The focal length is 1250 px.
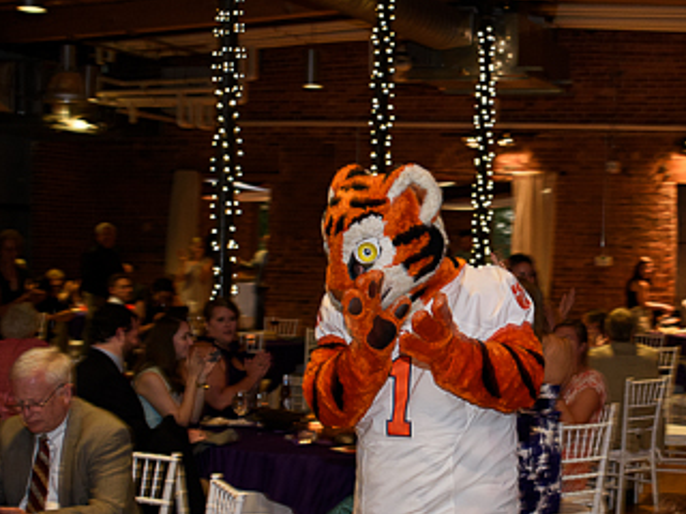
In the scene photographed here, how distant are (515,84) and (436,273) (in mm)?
10609

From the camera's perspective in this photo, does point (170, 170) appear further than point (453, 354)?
Yes

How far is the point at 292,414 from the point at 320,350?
2990 mm

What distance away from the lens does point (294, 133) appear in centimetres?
1666

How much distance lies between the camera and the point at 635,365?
8.70 meters

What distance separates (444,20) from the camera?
11598 mm

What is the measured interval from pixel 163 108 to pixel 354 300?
510 inches

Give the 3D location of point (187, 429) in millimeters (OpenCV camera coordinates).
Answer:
(-721, 823, 6090)

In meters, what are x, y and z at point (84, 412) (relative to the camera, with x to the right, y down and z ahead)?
(-0.81, 0.50, 4.15)

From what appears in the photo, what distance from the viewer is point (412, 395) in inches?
136

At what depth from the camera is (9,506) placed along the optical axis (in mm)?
4233

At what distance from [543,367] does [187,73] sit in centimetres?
1373

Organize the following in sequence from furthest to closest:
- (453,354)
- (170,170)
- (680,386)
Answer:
(170,170)
(680,386)
(453,354)

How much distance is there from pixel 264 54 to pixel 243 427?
10783 mm

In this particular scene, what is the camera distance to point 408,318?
3.43m

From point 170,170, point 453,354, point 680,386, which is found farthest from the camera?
point 170,170

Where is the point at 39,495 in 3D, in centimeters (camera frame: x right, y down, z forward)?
(-95, 77, 417)

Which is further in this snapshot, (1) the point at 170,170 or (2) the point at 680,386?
(1) the point at 170,170

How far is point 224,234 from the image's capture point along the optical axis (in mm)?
7764

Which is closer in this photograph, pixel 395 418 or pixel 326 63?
pixel 395 418

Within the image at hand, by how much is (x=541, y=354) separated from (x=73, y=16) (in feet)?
37.5

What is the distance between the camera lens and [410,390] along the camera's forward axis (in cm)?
344

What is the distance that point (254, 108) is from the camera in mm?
16749
